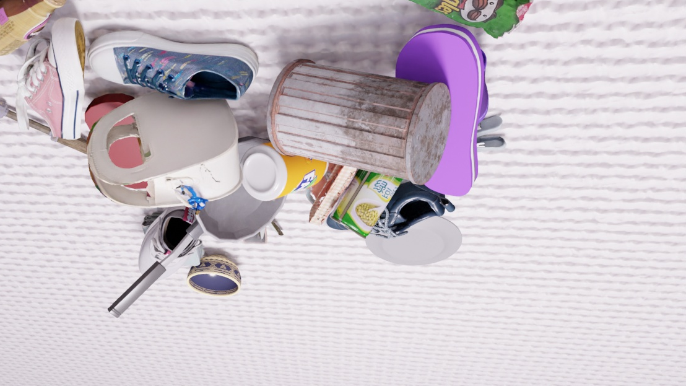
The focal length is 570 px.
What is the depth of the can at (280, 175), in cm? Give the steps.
Edge pixels: (242, 169), (327, 169)
True size parallel to the image plane ≈ 12.5 cm
Size in the image = 327 − 242 = 85 px
Distance from the camera = focal length × true size / size in the image = 570 × 12.5 / 85 = 83.8 cm
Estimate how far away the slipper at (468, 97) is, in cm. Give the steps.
Edge pixels: (440, 24), (446, 195)
True size parallel to the image plane ≈ 22.6 cm
Size in the image = √((446 − 440)² + (195 − 24)²) = 171 px
Distance from the camera = focal length × true size / size in the image = 570 × 22.6 / 171 = 75.3 cm
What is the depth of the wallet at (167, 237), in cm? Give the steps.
Edge pixels: (140, 252), (204, 251)
True size parallel to the image plane ≈ 12.5 cm
Size in the image = √((204 − 140)² + (252 − 251)²) = 64 px
Distance from the camera = focal length × true size / size in the image = 570 × 12.5 / 64 = 111.3 cm
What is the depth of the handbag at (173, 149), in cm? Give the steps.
Edge pixels: (86, 153), (239, 153)
True size parallel to the image plane ≈ 21.0 cm
Size in the image = 239 − 86 = 153 px
Distance from the camera = focal length × true size / size in the image = 570 × 21.0 / 153 = 78.2 cm
